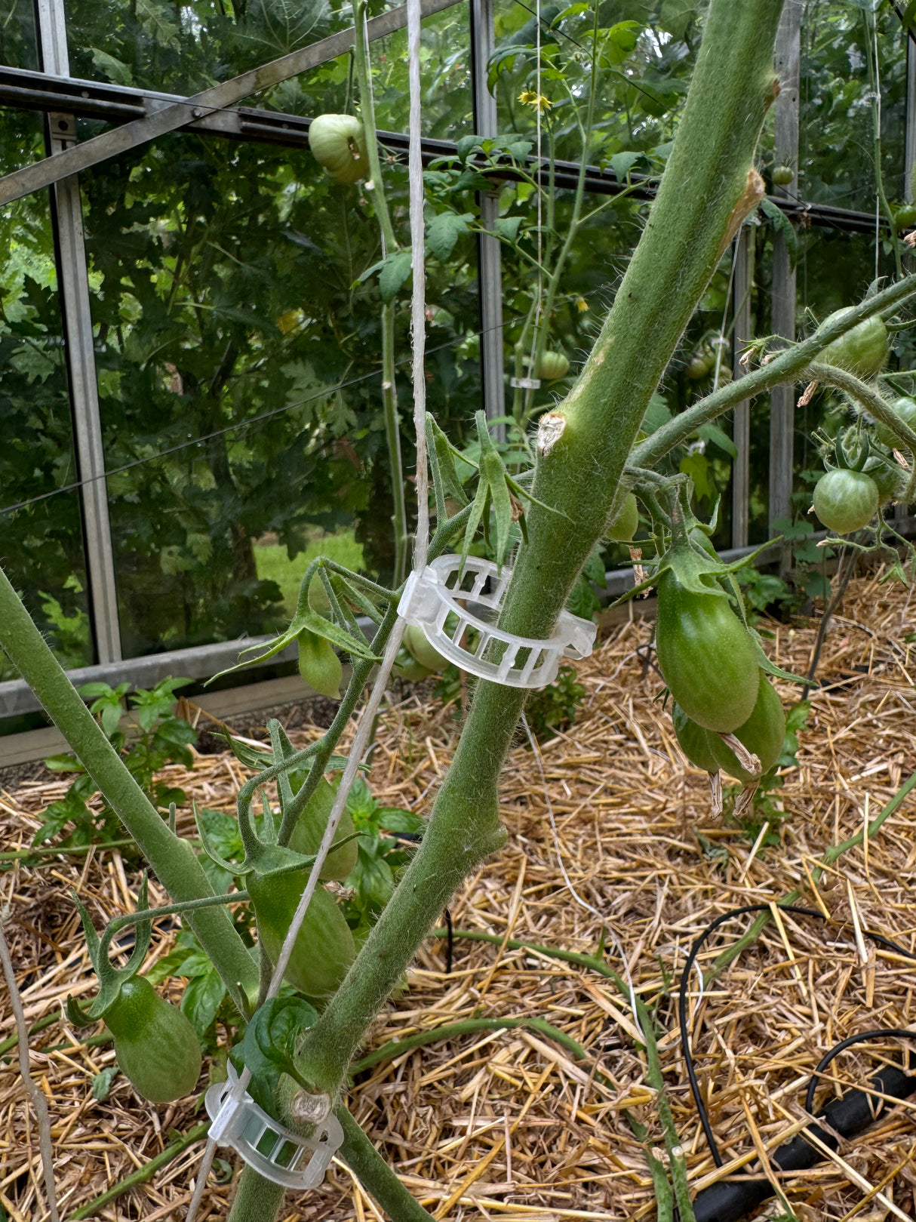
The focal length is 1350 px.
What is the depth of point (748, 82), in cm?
24.3
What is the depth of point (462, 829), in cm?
30.8
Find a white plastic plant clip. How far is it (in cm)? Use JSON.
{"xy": [487, 653], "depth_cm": 29.6}
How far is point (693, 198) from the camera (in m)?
0.252
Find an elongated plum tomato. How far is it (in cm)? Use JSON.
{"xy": [705, 657], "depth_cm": 29.2}
